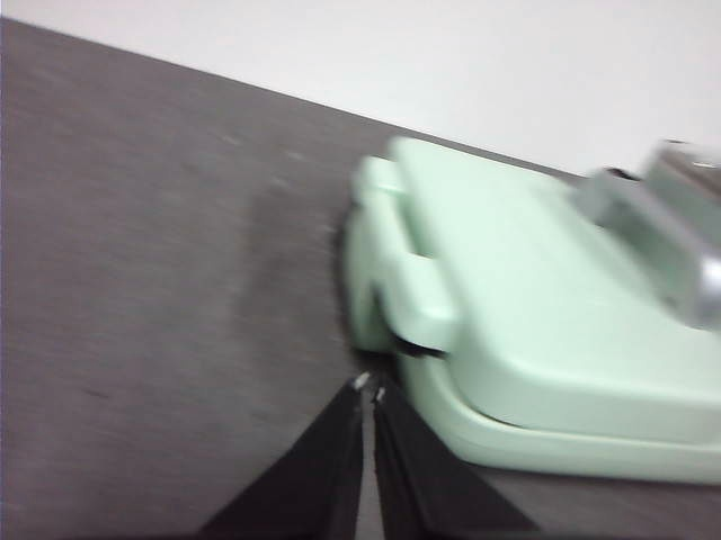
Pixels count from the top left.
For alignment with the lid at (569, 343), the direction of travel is right.
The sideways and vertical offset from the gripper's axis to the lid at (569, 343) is 88 millimeters right and 40 millimeters down.
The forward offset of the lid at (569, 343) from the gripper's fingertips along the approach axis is 98 millimeters.
